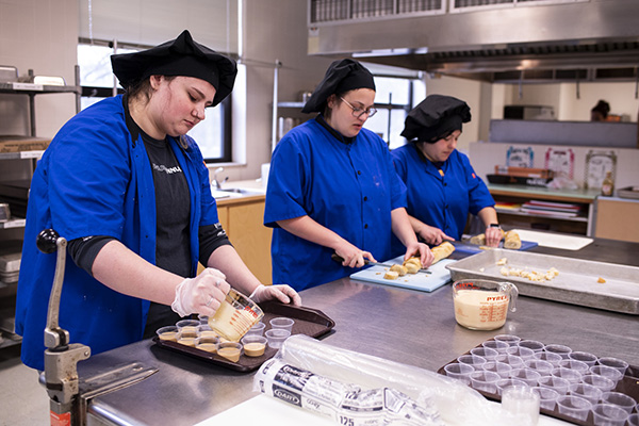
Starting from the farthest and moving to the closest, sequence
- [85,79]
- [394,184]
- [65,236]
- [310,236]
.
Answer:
[85,79]
[394,184]
[310,236]
[65,236]

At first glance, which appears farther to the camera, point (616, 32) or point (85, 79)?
point (85, 79)

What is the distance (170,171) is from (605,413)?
1301 mm

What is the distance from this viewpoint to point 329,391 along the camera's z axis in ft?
3.68

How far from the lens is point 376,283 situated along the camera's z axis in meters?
2.18

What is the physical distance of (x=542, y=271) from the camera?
7.77ft

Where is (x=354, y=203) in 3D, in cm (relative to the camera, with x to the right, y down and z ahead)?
(15, -4, 253)

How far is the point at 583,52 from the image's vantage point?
153 inches

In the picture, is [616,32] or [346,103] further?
[616,32]

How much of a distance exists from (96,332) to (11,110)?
2.91 metres

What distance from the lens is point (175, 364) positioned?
1.37 meters

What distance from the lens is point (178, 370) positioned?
134cm

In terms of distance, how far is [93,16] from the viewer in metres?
4.45

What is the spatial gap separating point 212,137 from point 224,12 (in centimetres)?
118

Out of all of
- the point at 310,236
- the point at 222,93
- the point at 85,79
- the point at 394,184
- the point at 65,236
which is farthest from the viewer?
the point at 85,79

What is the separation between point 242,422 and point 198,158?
1046 millimetres

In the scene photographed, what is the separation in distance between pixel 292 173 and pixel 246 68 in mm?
3571

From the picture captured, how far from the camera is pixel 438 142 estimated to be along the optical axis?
10.1ft

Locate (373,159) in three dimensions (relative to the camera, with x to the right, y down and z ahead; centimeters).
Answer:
(25, -25, 271)

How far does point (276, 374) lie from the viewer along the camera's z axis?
1.20 meters

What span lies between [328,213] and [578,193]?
11.0 feet

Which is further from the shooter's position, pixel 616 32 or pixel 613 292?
pixel 616 32

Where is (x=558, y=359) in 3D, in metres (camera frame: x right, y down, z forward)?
(0.56, 0.35, 1.39)
